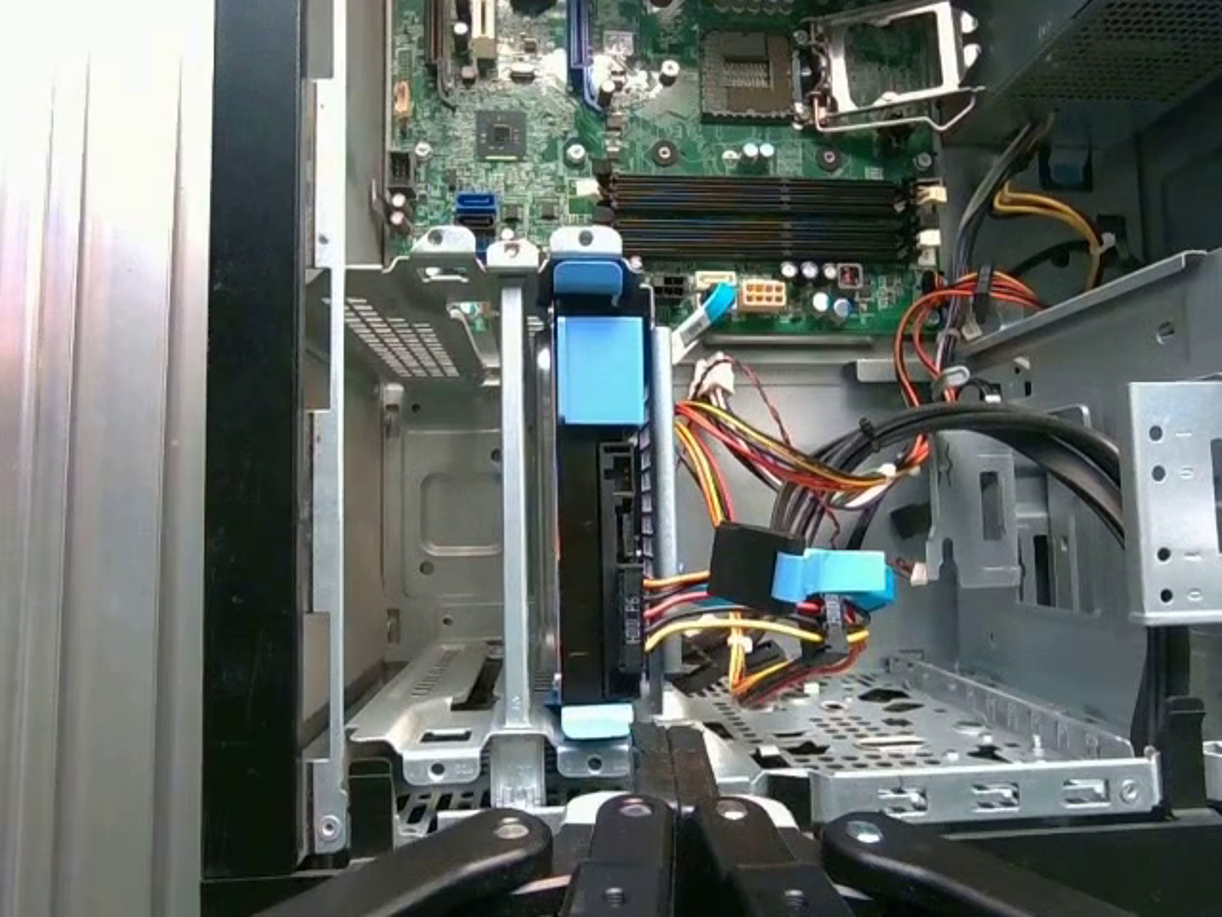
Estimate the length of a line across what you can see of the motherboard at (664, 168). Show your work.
Real size ≈ 24.5 cm
Edge pixels: (388, 168), (936, 168)
Size in the image = 936 - 388 = 548 px
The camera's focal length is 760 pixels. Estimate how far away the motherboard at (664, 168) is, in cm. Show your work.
Distance from the camera = focal length · real size / size in the image = 760 · 24.5 / 548 = 34.0 cm
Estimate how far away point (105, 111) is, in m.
0.337
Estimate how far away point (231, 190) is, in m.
0.163
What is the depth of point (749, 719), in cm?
25.9
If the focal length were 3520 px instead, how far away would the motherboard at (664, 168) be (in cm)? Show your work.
Distance from the camera = focal length · real size / size in the image = 3520 · 24.5 / 548 = 157.4 cm
